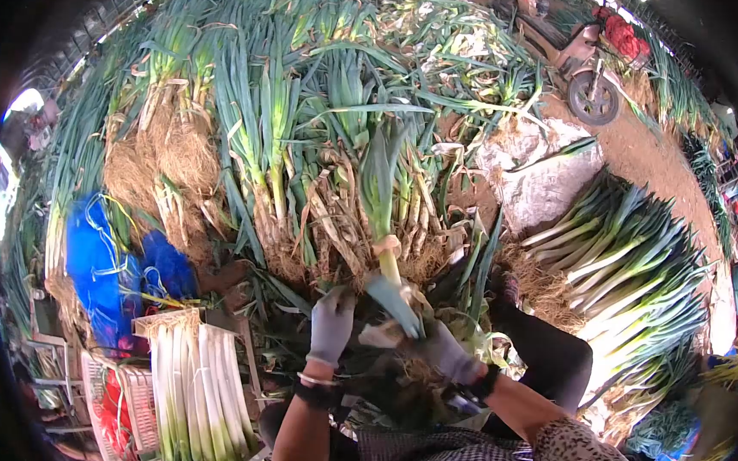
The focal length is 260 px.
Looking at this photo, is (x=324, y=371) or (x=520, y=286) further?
(x=520, y=286)

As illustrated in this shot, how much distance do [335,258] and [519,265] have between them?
0.604 m

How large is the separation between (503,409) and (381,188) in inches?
18.65

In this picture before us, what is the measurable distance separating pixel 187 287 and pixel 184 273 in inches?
2.07

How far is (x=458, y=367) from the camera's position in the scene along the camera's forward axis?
1.111 ft

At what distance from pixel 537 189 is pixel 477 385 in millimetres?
952

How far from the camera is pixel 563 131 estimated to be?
1112mm

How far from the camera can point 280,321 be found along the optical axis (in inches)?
29.34

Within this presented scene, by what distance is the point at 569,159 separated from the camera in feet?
3.481

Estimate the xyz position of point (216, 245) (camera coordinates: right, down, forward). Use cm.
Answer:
(-54.3, 5.0, 81.9)

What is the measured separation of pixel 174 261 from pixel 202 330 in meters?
0.499

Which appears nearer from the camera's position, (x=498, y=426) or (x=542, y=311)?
(x=498, y=426)

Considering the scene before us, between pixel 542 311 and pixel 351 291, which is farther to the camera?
pixel 542 311

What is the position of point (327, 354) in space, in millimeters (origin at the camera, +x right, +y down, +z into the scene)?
(-61, 175, 344)

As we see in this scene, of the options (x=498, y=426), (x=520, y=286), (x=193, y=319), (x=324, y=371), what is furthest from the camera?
(x=520, y=286)

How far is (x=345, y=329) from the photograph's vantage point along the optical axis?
0.373 m

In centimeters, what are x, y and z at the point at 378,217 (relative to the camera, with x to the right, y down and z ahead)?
(1.8, -2.5, 51.8)

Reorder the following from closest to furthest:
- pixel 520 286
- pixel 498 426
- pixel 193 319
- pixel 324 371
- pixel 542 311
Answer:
pixel 324 371 < pixel 498 426 < pixel 193 319 < pixel 542 311 < pixel 520 286

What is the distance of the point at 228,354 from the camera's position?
0.549 metres

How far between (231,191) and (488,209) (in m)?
0.927

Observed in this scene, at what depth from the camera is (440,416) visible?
51.3cm

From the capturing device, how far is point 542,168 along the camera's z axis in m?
1.011

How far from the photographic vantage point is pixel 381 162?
24.14 inches
